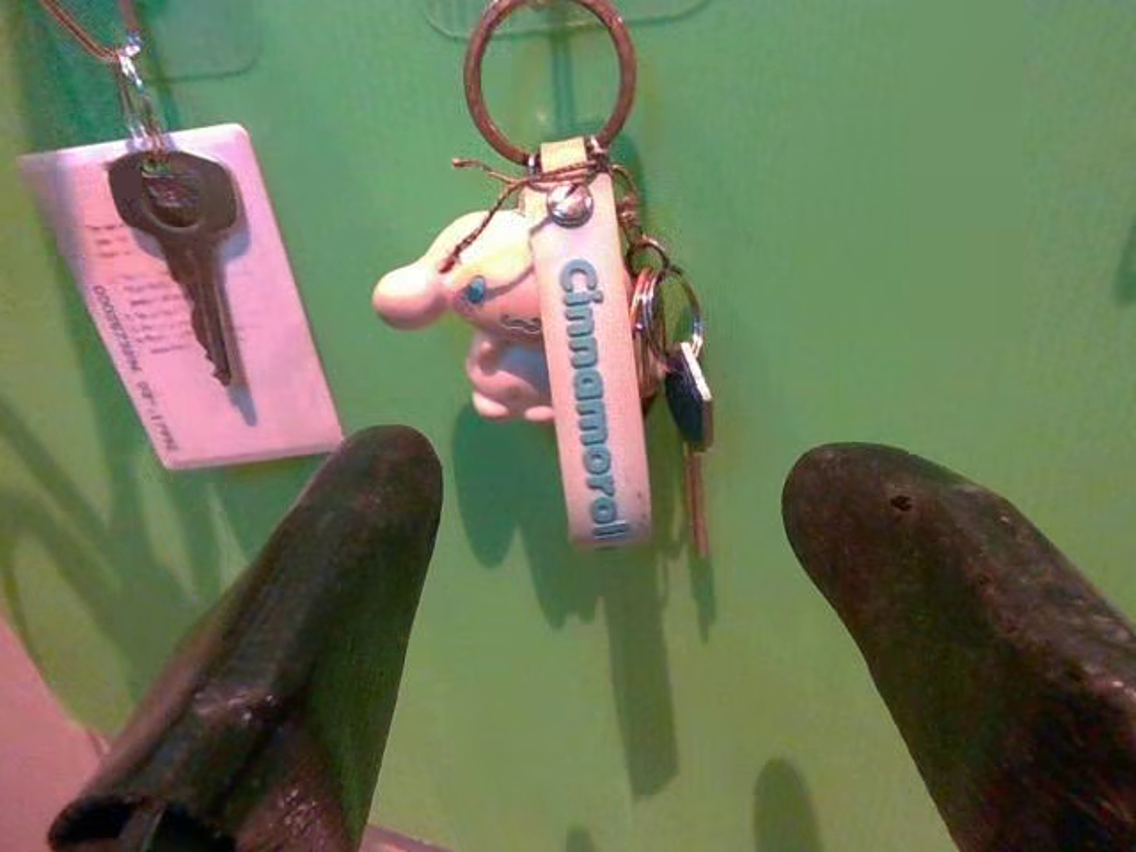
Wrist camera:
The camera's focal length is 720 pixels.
Straight-line distance, the white tag @ <581, 274> to the silver key @ <183, 199>: 4 in.
The silver key @ <183, 199> sits 6 in from the camera.
The white tag @ <581, 274> lies at roughly 4 in from the camera.
The longest visible dimension of the white tag @ <581, 274> is 2 in.
